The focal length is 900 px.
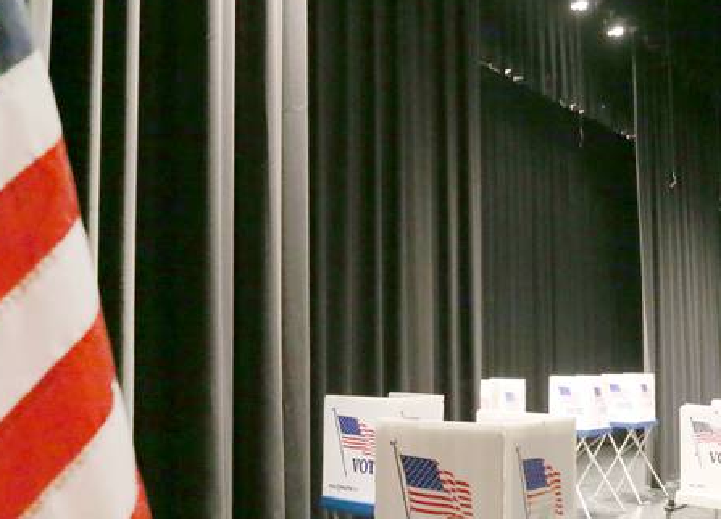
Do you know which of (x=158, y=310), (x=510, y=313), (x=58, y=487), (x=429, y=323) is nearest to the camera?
(x=58, y=487)

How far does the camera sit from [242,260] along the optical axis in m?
2.08

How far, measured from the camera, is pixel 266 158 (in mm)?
2084

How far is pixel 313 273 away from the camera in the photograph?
538 centimetres

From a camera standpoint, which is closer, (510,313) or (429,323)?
(429,323)

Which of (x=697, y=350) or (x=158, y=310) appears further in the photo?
(x=697, y=350)

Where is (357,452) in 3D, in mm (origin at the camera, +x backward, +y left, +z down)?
(-3977, 11, 841)

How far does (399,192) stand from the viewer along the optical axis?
586 centimetres

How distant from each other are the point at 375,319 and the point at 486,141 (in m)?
4.57

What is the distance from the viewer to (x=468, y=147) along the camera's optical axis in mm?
6199

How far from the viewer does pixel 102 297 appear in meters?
1.75

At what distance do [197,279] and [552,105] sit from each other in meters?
9.72

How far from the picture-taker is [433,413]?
3904 mm

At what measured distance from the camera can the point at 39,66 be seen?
53.2 inches

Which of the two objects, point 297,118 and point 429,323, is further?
point 429,323

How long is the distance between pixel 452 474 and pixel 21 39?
4.77 feet

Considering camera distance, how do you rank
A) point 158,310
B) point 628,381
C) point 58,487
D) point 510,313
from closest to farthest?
point 58,487
point 158,310
point 628,381
point 510,313

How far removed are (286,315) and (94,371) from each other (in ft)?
2.98

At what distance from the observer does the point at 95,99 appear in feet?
5.72

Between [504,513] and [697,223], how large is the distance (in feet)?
32.4

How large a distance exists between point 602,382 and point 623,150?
605 centimetres

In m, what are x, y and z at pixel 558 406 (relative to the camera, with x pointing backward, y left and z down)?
(-7.25, -1.61, 1.19)

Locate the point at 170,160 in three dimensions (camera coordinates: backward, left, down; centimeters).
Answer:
(-195, 40, -21)
